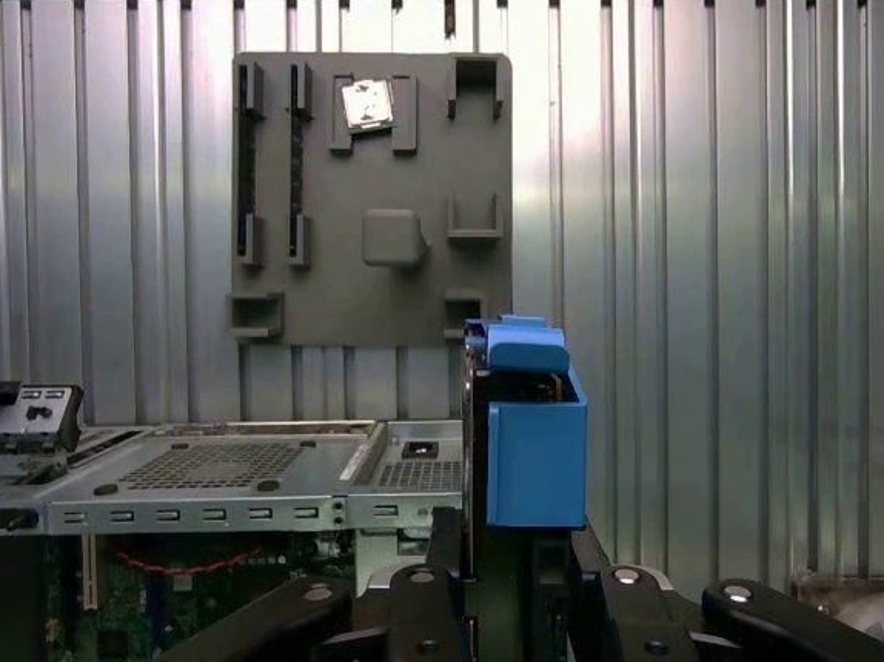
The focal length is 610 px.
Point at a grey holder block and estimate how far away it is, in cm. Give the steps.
Pixel: (395, 242)
Edge pixels: (362, 239), (424, 239)
Span in pixels = 424 - 362 = 62 px
True span ~ 3.2 cm
Distance = focal length * true span / span in pixels = 610 * 3.2 / 62 = 31.5 cm
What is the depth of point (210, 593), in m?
0.44
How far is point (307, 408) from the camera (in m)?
0.46
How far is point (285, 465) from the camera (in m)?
0.34
